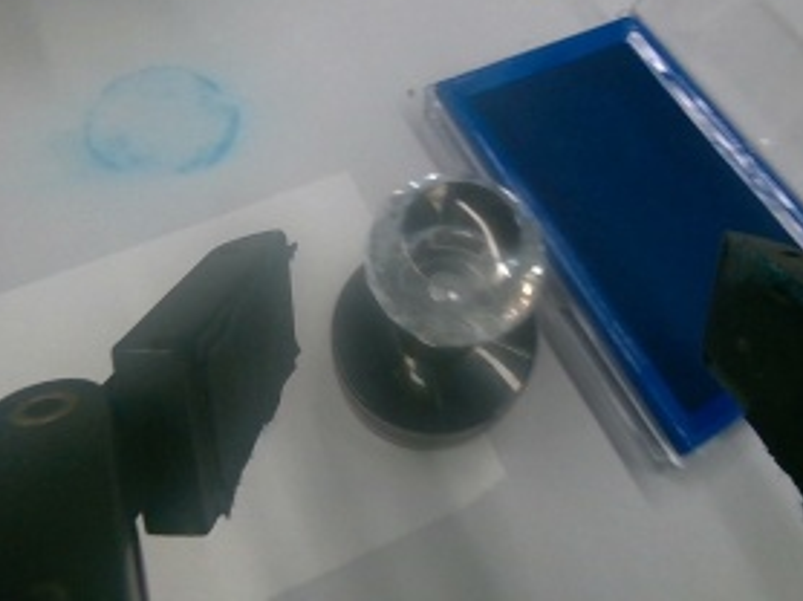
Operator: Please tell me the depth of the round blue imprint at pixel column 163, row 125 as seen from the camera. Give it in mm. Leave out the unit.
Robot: 204
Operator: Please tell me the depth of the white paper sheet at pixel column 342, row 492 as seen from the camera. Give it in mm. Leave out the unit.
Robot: 160
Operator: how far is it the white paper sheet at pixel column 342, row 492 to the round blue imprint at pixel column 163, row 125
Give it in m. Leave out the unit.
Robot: 0.130
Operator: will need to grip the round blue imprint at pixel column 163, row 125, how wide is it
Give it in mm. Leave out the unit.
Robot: 48
